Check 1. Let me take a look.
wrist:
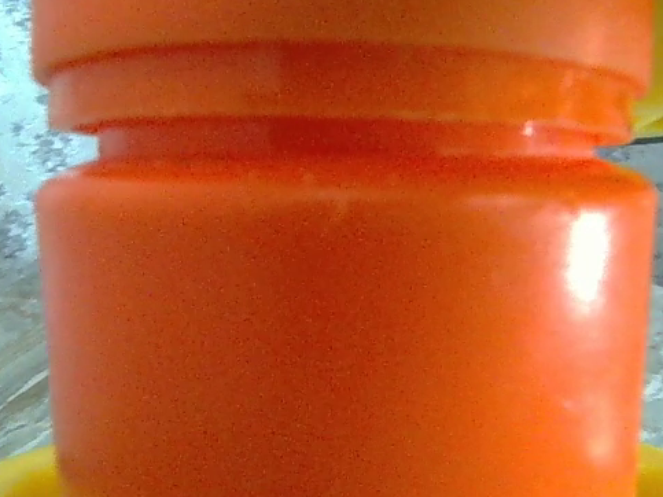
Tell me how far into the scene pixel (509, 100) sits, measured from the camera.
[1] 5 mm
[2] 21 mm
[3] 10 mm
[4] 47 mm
4
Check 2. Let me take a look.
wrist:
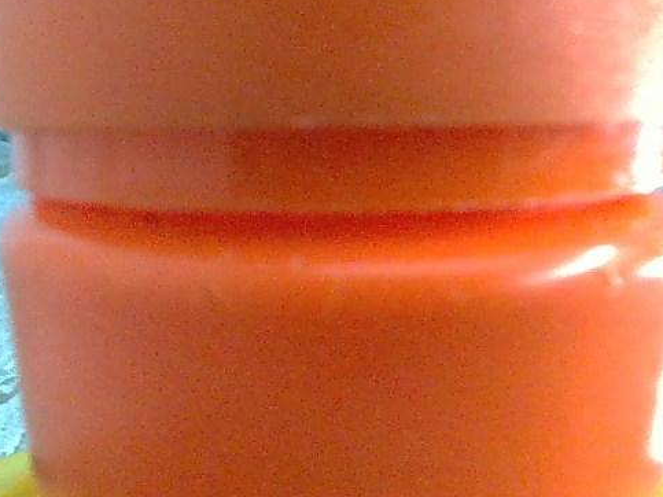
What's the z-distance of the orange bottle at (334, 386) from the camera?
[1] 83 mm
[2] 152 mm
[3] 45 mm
3
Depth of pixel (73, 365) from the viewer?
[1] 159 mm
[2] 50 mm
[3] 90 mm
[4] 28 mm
2
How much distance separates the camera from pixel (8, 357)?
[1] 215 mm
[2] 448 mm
2
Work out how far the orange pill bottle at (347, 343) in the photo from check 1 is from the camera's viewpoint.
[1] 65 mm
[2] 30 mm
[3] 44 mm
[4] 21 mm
3
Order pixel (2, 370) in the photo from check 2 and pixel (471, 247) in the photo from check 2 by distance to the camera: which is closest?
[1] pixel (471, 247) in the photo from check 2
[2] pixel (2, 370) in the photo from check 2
1
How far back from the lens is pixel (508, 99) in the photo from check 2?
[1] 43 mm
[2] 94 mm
1
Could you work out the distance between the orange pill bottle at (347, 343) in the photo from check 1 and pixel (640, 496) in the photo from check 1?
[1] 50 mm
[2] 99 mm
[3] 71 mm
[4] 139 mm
1
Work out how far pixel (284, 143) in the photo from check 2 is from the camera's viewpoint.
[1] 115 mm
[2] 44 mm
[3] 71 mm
2
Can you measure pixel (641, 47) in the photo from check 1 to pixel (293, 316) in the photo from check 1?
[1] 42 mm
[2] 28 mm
1
